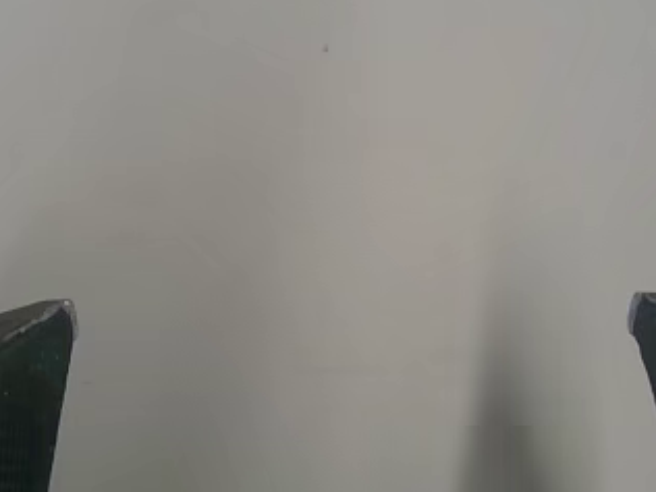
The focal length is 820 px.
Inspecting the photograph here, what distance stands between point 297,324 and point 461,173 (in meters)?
0.043

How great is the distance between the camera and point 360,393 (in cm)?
12.5

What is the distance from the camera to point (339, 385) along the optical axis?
0.411 ft

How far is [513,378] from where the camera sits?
13.2cm

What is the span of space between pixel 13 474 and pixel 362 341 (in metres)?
0.065

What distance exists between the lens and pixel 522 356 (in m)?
0.134

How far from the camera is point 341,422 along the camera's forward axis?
122 mm

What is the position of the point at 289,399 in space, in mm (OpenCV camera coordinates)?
(-6, 23, 122)

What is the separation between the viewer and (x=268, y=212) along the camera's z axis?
13.9 centimetres

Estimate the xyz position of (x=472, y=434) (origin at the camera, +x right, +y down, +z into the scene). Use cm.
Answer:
(2.2, 2.9, 12.6)

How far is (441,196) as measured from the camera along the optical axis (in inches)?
5.68

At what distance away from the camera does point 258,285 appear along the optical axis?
0.131 m

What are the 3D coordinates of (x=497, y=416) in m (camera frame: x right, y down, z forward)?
(0.026, 0.027, 0.128)

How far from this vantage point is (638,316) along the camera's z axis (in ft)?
0.329
